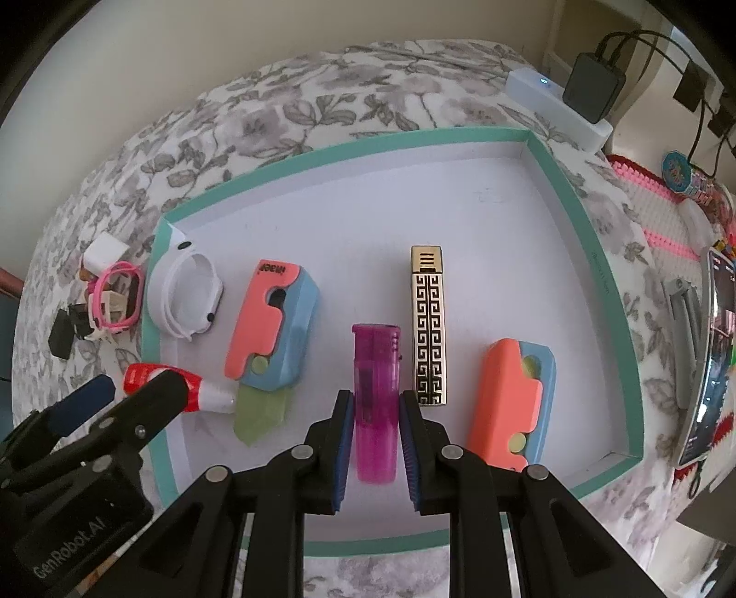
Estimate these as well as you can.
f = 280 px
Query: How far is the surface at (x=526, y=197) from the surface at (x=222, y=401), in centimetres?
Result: Somewhere around 23.3 centimetres.
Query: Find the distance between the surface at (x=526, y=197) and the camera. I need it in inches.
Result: 6.4 inches from the camera.
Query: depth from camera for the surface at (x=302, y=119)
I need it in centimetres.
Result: 20.8 centimetres.
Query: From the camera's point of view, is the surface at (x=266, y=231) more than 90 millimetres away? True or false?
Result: True.
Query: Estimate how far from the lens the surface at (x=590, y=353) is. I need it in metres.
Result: The surface at (x=590, y=353) sits about 0.135 metres away.
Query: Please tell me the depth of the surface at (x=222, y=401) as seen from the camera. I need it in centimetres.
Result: It's roughly 13.8 centimetres from the lens.
